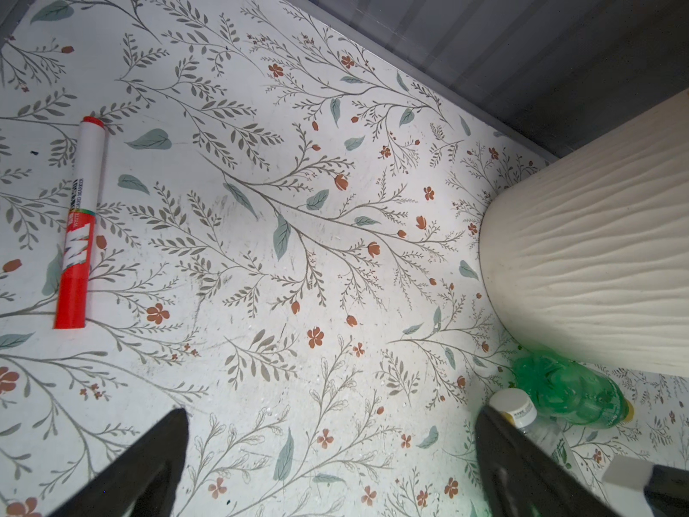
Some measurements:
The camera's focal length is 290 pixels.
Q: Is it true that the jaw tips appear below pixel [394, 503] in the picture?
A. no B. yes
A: A
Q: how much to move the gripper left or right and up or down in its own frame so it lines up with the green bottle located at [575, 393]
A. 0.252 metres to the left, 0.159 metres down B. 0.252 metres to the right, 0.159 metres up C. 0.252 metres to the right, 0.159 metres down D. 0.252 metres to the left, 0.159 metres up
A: C
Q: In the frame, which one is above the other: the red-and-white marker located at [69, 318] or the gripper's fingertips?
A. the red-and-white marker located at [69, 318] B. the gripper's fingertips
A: A
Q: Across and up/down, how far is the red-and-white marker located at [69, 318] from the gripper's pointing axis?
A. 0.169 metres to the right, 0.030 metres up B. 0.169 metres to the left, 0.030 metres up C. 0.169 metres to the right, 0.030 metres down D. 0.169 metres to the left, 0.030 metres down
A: D
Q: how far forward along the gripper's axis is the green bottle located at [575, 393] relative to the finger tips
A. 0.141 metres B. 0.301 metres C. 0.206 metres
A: A
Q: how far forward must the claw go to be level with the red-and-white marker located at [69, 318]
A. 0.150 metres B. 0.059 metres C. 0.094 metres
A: C
